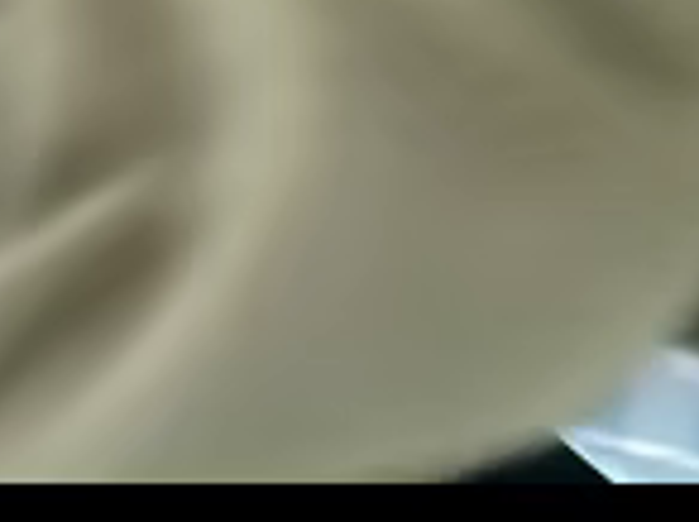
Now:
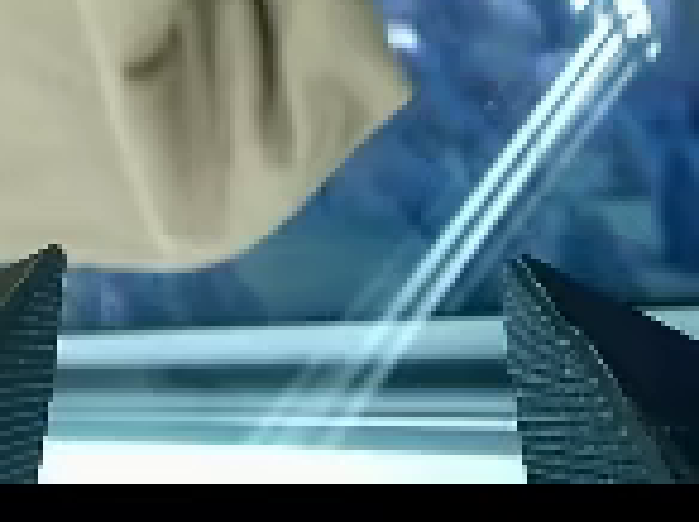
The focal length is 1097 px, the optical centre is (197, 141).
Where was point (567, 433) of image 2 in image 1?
moved
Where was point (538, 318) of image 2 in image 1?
moved
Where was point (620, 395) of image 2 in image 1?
on the gripper
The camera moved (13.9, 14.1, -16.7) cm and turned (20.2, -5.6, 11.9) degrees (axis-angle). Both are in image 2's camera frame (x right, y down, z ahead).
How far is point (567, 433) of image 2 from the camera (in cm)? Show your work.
Same point in image 1: it moved, so can't triangulate
Depth by eye ≈ 13.7 cm
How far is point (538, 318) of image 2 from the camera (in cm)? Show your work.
Same point in image 1: it moved, so can't triangulate
Depth by eye ≈ 15.1 cm
